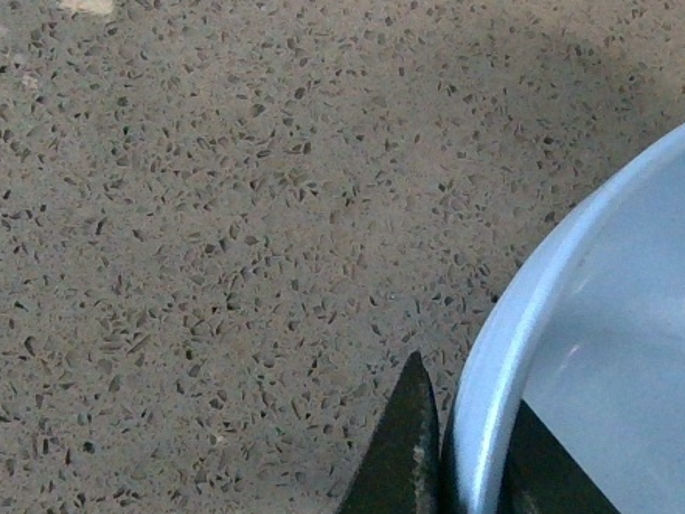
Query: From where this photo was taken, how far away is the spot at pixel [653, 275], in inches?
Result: 5.0 inches
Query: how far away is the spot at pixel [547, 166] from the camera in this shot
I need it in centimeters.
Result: 15.7 centimeters
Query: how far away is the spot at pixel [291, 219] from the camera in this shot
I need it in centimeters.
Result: 14.3 centimeters
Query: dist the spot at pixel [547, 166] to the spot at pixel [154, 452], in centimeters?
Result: 11.4 centimeters
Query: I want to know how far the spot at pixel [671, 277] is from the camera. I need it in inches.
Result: 5.0 inches
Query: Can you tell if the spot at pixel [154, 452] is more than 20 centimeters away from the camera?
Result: no
